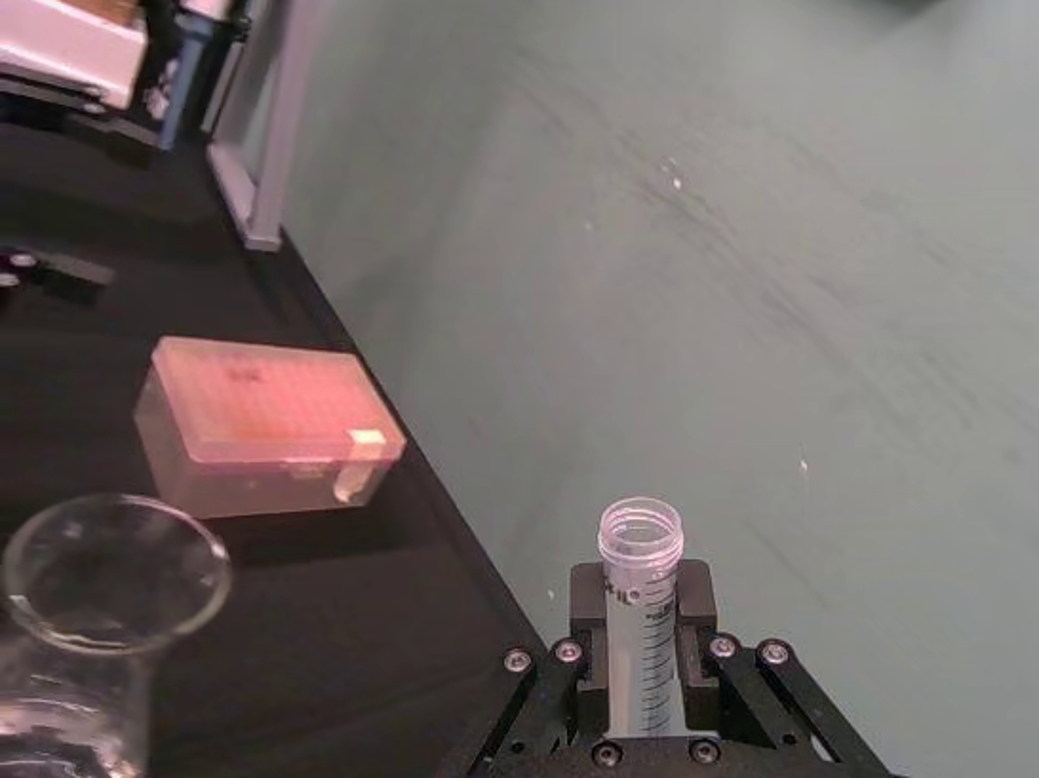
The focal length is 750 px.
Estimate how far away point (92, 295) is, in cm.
28.4
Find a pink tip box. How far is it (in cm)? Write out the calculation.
Position in the image: (252, 427)
Endpoints: (136, 421), (401, 447)
Span in pixels = sqrt((401 - 136)^2 + (447 - 421)^2) = 266 px
True span: about 13.9 cm
Distance = focal length * true span / span in pixels = 750 * 13.9 / 266 = 39.2 cm
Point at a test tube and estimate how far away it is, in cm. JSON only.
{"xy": [640, 539], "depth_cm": 15.3}
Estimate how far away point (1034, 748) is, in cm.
57.3
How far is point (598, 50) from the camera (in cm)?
92.0
